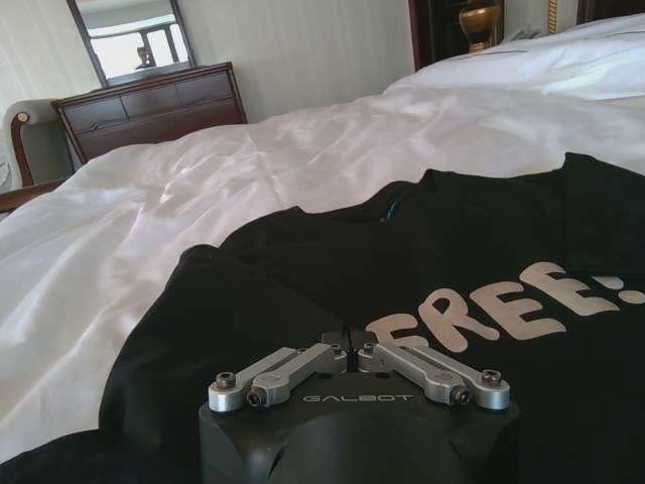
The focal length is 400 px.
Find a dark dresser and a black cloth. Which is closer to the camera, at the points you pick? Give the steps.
Dark dresser: at (155, 110), depth ≈ 262.1 cm
Black cloth: at (476, 267), depth ≈ 28.2 cm
Compare the depths: 28.2 < 262.1
Closer to the camera: black cloth
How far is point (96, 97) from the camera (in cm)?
250.7
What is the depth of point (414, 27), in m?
3.211
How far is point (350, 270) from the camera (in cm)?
30.4
